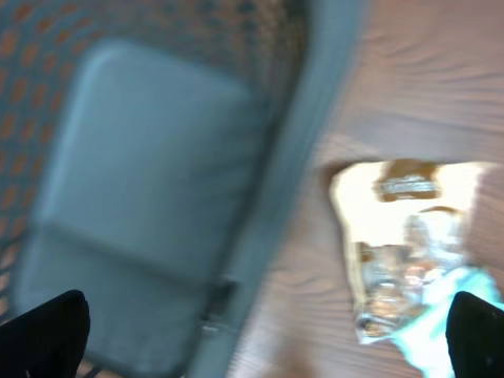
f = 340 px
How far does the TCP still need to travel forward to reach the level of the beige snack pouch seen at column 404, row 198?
~235 millimetres

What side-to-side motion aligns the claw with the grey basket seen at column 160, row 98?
left by 115 millimetres

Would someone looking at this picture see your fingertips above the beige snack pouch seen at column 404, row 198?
no

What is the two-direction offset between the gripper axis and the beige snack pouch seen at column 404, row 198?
right by 143 millimetres, down by 87 millimetres

